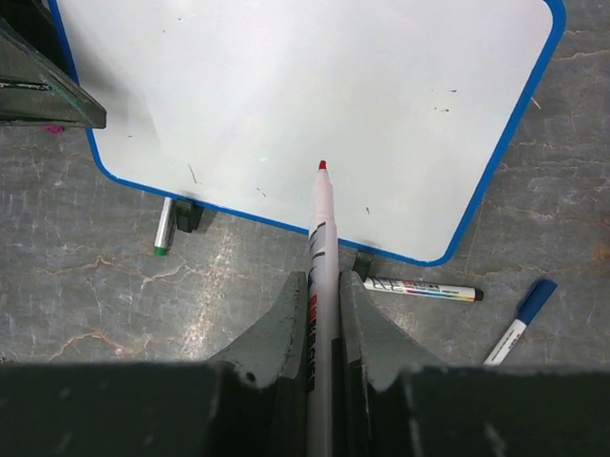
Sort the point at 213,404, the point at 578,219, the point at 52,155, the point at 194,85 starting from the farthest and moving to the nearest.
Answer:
the point at 52,155
the point at 578,219
the point at 194,85
the point at 213,404

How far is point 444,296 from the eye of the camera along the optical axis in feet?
1.174

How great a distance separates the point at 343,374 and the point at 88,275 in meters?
0.368

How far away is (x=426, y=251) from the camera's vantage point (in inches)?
13.46

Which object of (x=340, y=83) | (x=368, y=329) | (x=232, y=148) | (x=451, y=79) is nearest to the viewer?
(x=368, y=329)

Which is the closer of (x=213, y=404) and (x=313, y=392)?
(x=213, y=404)

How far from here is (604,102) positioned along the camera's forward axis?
0.366 m

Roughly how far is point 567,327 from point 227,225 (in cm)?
29.9

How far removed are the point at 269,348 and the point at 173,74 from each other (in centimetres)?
25.8

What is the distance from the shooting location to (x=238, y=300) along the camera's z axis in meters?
0.389

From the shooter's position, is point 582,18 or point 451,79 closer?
point 451,79

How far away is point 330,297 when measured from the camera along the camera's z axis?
0.125 meters

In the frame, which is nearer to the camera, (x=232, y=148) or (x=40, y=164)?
(x=232, y=148)

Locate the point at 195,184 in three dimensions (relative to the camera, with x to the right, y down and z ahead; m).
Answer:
(-0.087, -0.035, 0.364)

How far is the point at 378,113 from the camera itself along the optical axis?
278 mm

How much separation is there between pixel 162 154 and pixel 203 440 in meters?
0.339

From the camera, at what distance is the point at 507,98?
249mm

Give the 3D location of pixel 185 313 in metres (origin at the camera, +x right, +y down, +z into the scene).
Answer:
(-0.103, 0.074, 0.394)

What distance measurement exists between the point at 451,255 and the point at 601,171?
0.510 feet

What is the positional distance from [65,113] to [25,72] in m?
0.030

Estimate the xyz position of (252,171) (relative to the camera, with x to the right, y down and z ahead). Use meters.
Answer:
(-0.039, -0.043, 0.338)

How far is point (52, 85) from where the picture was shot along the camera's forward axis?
10.94 inches

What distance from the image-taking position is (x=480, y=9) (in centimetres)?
22.0
